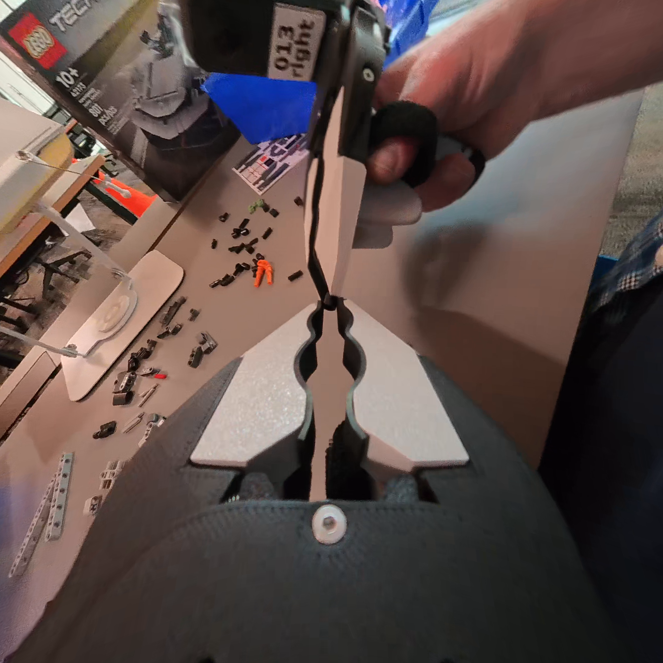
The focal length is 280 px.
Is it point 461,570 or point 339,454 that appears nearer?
point 461,570

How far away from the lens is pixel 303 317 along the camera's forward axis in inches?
4.57

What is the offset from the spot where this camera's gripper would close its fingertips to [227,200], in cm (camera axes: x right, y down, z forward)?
(-16.8, -19.5, 29.5)

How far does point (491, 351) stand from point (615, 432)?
0.237 feet

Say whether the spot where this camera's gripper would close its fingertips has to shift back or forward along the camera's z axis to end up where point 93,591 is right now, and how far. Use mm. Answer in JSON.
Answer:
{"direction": "back", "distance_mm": 107}

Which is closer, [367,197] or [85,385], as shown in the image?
[367,197]

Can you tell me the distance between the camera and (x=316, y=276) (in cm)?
15.3

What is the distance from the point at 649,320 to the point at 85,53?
2.197ft

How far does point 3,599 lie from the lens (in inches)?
10.15

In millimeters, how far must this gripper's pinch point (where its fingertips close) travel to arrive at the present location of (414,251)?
120

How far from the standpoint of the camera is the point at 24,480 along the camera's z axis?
33.3 centimetres

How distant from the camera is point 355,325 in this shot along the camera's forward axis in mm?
112

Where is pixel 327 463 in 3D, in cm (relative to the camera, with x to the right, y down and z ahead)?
(-0.3, 8.8, 18.4)

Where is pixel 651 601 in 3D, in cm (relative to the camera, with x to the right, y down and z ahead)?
(8.6, 7.3, 7.5)

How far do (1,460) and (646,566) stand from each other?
63.0 cm

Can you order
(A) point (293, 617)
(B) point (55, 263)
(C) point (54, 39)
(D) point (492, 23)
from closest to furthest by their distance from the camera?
1. (A) point (293, 617)
2. (D) point (492, 23)
3. (C) point (54, 39)
4. (B) point (55, 263)

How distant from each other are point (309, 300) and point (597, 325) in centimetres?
20.2

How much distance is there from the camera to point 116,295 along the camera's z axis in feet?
1.484

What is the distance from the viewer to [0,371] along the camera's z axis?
274.6cm

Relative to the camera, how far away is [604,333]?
146 mm

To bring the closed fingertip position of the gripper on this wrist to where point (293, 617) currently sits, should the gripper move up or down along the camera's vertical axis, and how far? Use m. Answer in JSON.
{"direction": "down", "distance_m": 0.056}

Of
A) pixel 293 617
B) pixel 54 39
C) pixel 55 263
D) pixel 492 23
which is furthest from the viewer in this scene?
pixel 55 263

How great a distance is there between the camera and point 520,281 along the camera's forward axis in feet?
0.605

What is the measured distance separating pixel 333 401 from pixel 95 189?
6.967 feet

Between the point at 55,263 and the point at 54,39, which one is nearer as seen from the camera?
the point at 54,39

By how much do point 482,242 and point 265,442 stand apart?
215mm

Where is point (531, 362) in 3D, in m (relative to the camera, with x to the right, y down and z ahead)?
(0.116, 0.018, 0.161)
